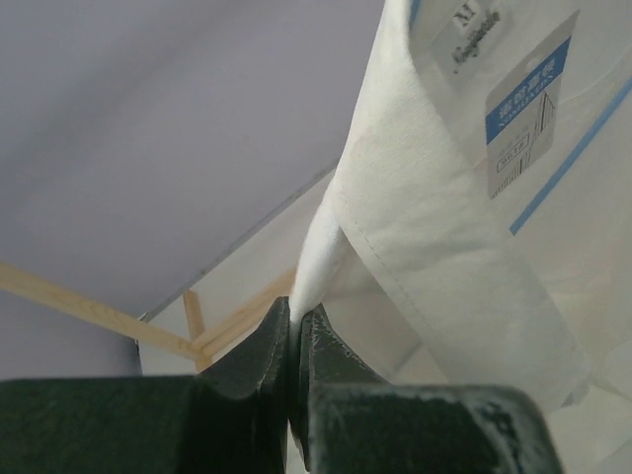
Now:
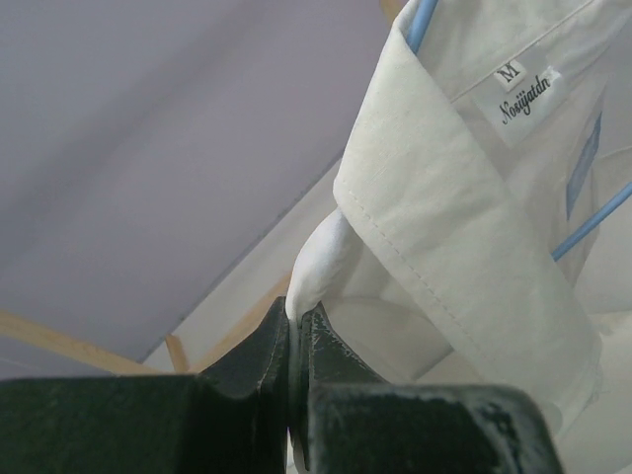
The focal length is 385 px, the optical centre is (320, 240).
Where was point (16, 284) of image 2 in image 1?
[33, 224]
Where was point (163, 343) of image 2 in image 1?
[180, 297]
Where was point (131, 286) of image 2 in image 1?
[152, 237]
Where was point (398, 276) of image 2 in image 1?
moved
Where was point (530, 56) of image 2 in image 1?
out of view
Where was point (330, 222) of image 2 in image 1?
moved
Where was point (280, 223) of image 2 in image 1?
[316, 188]
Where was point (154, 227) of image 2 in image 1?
[179, 179]
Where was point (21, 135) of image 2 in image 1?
[35, 63]
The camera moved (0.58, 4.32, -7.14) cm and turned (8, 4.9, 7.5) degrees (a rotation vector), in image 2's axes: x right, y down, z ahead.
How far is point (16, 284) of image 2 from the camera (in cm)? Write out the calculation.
In image 1: (33, 224)
Lens distortion: small
With the camera's turn undone = (33, 224) rotated by (-8, -4.9, -7.5) degrees = (-21, 322)
Disparity in y = 322 - 284 = 38 px
Pixels from centre = 322 - 240 = 82 px
Depth = (focal length × move down - pixels from centre × move ahead) / disparity = (385 × 4.32 - 82 × (-7.14)) / 38 = (1663.2 - (-585.48)) / 38 = 2248.68 / 38 = 59.2 cm
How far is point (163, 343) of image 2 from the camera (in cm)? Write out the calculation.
In image 1: (180, 297)
Lens distortion: small
With the camera's turn undone = (180, 297) rotated by (-8, -4.9, -7.5) degrees = (149, 378)
Disparity in y = 378 - 343 = 35 px
Pixels from centre = 378 - 240 = 138 px
Depth = (focal length × move down - pixels from centre × move ahead) / disparity = (385 × 4.32 - 138 × (-7.14)) / 35 = (1663.2 - (-985.32)) / 35 = 2648.52 / 35 = 75.7 cm
